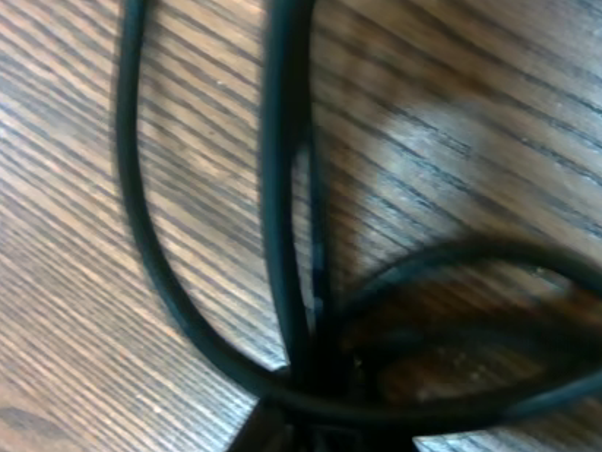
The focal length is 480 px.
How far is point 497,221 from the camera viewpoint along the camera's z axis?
83mm

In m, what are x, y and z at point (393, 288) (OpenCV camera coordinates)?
(0.018, 0.012, 0.092)

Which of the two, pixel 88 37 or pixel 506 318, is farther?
pixel 88 37

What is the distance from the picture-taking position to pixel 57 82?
11.4 centimetres

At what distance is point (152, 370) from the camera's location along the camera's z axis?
122 mm

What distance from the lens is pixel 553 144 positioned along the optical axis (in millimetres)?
76

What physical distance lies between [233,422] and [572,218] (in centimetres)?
8.8

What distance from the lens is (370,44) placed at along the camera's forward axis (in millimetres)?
84

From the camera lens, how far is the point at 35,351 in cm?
13.8

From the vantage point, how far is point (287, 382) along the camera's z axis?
88mm

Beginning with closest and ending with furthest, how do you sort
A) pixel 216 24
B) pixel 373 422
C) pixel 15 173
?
pixel 373 422
pixel 216 24
pixel 15 173

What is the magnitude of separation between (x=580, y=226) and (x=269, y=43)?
0.214 feet

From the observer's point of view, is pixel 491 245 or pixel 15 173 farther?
pixel 15 173

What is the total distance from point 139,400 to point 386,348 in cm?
7.1

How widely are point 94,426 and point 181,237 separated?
0.067 meters

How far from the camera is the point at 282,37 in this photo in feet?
0.293

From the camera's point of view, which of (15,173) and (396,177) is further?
(15,173)

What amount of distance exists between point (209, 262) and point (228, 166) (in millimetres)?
23

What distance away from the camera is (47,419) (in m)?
0.143

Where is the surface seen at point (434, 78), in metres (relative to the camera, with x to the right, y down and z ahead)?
(0.023, -0.026, 0.081)

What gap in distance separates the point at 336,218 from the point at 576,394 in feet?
0.177

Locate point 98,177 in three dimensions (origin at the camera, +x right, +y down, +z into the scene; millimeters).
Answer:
(-48, -11, 115)

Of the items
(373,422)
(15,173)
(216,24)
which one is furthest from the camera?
(15,173)
